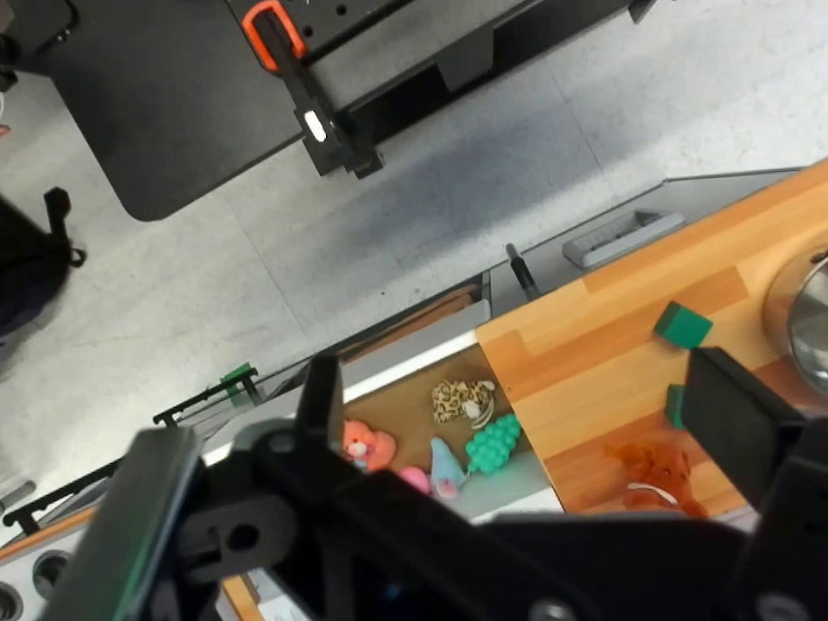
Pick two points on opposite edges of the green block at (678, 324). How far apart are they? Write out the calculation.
Actual size ≈ 4.0 cm
Edges: (662, 315), (704, 339)
Apparent size = √((704 − 662)² + (339 − 315)²) = 48 px
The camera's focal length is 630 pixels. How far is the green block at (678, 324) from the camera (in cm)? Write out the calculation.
Depth = focal length × actual size / apparent size = 630 × 4.0 / 48 = 52.5 cm
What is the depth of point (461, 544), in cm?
8.1
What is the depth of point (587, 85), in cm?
104.8
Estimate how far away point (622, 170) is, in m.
1.047
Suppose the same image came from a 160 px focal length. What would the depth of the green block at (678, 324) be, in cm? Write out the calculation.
Depth = focal length × actual size / apparent size = 160 × 4.0 / 48 = 13.3 cm
